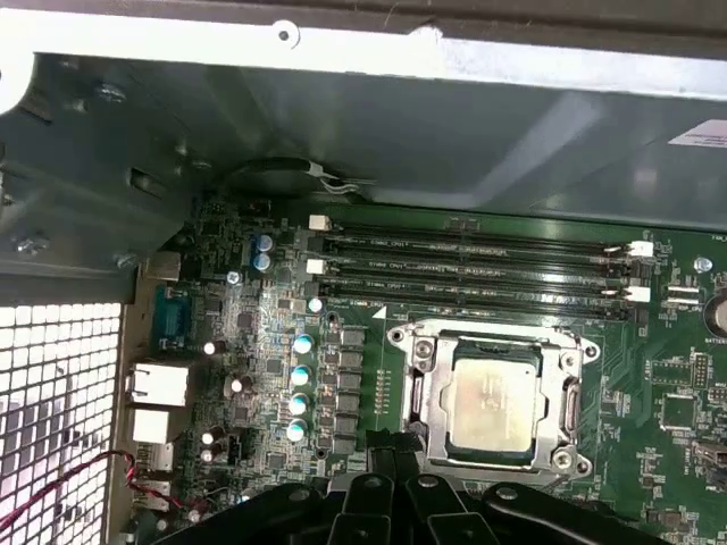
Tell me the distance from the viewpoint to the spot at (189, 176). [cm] 18.4 cm.
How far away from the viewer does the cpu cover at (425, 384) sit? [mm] 211 mm.
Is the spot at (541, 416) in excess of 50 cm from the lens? No.
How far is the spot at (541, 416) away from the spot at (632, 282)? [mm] 76 mm.
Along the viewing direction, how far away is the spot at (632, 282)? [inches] 8.1 in.
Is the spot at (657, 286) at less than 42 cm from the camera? Yes.
